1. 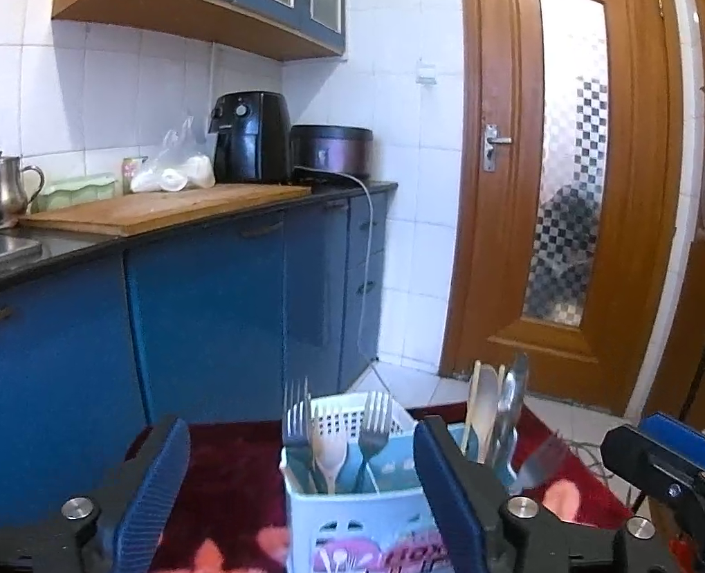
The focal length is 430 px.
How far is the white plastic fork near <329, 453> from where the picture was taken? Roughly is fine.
Roughly 0.3 m.
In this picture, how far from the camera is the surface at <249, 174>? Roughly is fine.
Maybe 1.2 m.
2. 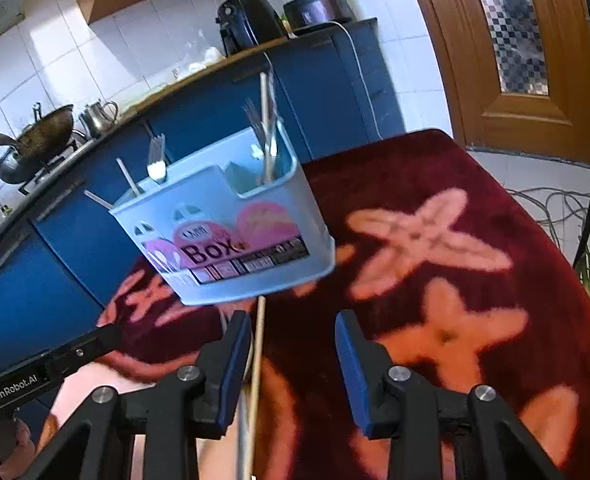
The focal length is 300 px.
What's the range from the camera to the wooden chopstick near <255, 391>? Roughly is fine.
That's 0.2 m.
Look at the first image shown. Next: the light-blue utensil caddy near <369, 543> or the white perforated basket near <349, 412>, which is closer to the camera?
Closer: the light-blue utensil caddy
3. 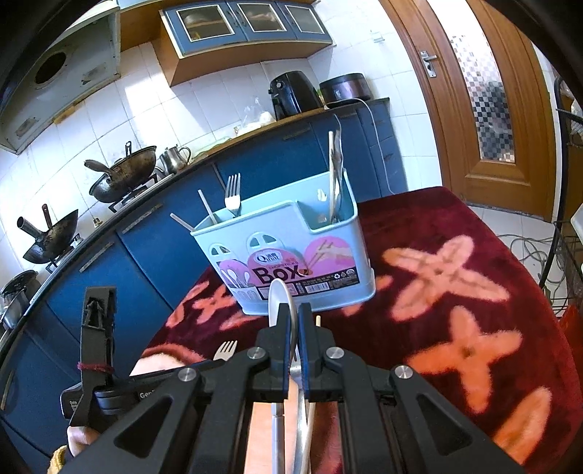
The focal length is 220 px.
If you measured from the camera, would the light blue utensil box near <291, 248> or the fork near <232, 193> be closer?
The light blue utensil box is closer.
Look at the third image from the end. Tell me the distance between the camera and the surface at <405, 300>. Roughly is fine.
The surface at <405, 300> sits about 1.8 m away.
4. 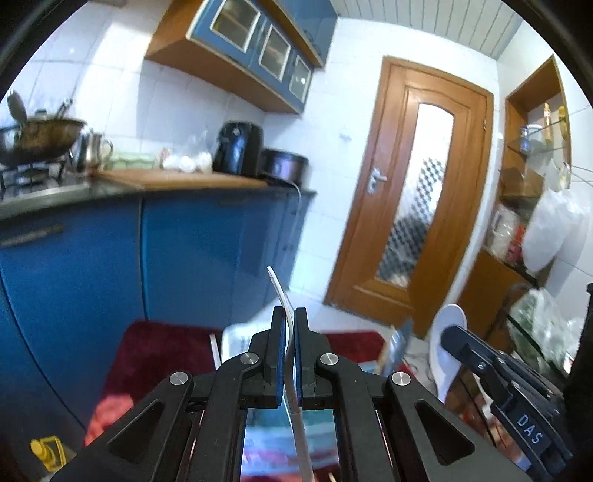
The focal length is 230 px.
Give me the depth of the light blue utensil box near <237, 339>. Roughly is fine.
I'd estimate 0.3 m.
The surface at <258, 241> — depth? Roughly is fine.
About 1.1 m.
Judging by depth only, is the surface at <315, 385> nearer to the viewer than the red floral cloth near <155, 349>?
yes
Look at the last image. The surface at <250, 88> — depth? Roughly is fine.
1.0 m from the camera.
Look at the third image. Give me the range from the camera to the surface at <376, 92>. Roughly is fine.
The surface at <376, 92> sits about 1.2 m away.
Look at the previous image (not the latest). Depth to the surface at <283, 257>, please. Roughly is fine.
I'd say 0.2 m.
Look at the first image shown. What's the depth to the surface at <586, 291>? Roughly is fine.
1.5 m or so.
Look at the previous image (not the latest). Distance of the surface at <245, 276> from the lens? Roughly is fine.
That's 0.3 m.
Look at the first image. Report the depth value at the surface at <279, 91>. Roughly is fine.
Estimated at 1.7 m.
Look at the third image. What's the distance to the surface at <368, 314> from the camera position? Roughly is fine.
Somewhere near 0.2 m.
